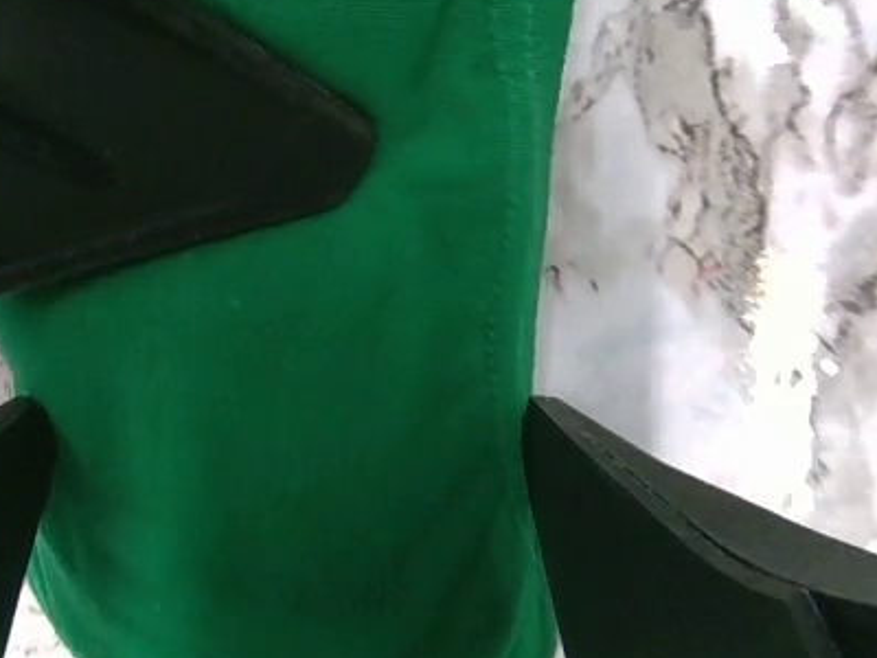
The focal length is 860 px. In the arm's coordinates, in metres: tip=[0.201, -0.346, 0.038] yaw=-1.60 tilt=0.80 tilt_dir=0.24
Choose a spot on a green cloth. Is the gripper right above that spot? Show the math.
Green cloth: at (286, 553)
Spot straight below the gripper: (287, 419)
Error right in the picture ≈ 0.006 m
Error up in the picture ≈ -0.018 m
Picture right, in the arm's axes = (cos(yaw), sin(yaw)) = (cos(-1.60), sin(-1.60)) = (-0.029, -1.000)
Picture up, in the arm's axes = (-sin(yaw), cos(yaw)) = (1.000, -0.029)
Move = error right * picture right + error up * picture up = 0.006 * (-0.029, -1.000) + (-0.018) * (1.000, -0.029) = (-0.018, -0.005) m
Goal = tip + move = (0.201, -0.346) + (-0.018, -0.005) = (0.183, -0.351) m
Distance to move = sqrt((-0.018)^2 + (-0.005)^2) = 0.019 m
Lined up (within 0.02 m)? 0.019 < 0.02, so yes
